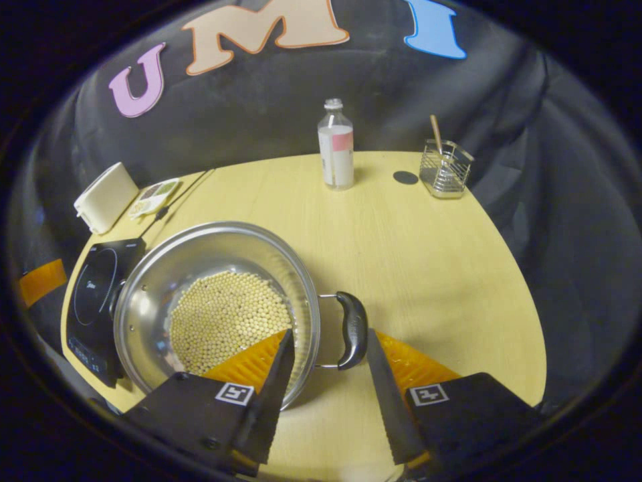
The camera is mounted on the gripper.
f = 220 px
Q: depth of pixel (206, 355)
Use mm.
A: about 209 millimetres
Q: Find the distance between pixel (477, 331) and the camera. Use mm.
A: about 196 millimetres
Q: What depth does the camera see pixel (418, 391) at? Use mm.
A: about 60 millimetres
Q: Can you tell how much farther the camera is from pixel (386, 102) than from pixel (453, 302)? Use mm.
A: about 161 millimetres
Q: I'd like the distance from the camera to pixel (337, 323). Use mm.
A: about 235 millimetres
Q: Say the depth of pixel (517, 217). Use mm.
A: about 516 millimetres
